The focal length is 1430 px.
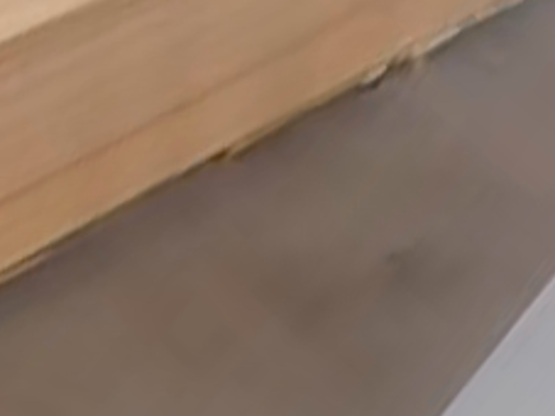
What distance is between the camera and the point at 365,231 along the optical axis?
2.344 metres

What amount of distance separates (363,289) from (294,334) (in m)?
0.154

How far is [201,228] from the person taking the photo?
222.3 cm

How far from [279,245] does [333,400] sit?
29.1cm

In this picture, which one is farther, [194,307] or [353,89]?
[353,89]

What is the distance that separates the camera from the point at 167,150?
233.5cm

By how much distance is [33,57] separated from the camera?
2.068 m

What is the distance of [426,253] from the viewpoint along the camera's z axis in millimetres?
2324

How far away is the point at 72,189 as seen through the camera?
86.32 inches

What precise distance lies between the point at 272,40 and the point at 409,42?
1.520 ft

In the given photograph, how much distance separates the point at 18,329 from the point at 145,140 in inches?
15.34

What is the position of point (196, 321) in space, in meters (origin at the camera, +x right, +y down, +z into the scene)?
(-0.119, 0.167, 2.098)

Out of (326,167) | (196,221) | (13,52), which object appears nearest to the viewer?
(13,52)

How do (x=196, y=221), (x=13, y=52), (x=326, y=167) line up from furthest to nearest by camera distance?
(x=326, y=167) → (x=196, y=221) → (x=13, y=52)

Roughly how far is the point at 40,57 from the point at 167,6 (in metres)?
0.277

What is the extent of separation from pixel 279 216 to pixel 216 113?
0.756ft

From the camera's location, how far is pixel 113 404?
6.545 ft

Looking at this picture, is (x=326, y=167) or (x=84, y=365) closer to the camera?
(x=84, y=365)

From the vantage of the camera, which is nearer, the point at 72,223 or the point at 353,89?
the point at 72,223

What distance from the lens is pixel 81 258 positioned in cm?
217.4

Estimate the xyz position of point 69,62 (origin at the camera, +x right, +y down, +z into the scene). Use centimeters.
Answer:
(-30.8, -21.5, 212.7)

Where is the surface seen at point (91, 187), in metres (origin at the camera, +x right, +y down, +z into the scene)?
(-0.289, -0.032, 2.223)

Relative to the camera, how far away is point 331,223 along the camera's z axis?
2.330 metres
